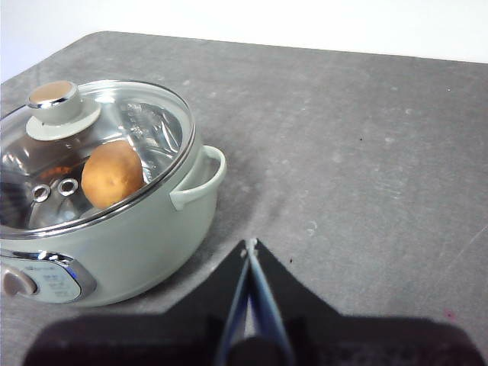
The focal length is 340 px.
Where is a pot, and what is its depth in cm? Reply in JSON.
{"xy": [72, 252], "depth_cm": 28.6}
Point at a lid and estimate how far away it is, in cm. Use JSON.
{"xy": [51, 135], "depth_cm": 31.4}
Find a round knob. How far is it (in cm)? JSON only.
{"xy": [55, 103], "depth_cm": 30.7}
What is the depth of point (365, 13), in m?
0.665
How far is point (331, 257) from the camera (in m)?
0.382
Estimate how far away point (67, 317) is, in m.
0.365
